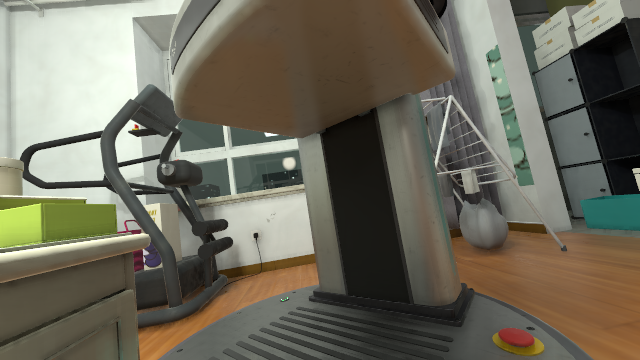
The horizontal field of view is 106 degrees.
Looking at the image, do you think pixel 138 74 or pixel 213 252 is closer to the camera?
pixel 213 252

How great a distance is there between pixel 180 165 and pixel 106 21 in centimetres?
180.8

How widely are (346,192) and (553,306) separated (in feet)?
2.90

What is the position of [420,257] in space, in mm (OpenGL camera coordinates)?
(156, -120, -374)

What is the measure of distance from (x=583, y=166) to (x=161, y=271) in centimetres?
308.0

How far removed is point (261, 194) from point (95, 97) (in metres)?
1.63

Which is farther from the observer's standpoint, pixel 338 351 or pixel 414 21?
pixel 338 351

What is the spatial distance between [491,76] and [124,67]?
122.94 inches

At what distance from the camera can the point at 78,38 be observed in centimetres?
209.7

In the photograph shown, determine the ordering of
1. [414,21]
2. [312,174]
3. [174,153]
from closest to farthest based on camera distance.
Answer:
1. [414,21]
2. [312,174]
3. [174,153]

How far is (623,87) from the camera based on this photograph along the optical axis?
1897mm

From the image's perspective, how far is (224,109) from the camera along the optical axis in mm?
333

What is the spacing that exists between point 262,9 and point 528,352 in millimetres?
422

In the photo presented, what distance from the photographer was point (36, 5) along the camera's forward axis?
82.94 inches

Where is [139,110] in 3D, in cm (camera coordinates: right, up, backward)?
(-105.3, 40.5, -140.9)

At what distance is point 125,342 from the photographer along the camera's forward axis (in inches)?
16.71

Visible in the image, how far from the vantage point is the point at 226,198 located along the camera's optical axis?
1.98m

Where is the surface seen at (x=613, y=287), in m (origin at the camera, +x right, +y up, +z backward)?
(1.039, -0.381, -0.855)

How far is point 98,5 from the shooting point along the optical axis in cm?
214.7

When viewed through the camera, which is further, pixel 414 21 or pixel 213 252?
pixel 213 252

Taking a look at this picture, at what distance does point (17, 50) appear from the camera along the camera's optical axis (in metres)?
2.05

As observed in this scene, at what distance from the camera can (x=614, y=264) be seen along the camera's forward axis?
1.04 meters

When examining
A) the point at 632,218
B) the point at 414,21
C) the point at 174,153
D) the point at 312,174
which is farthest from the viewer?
the point at 174,153
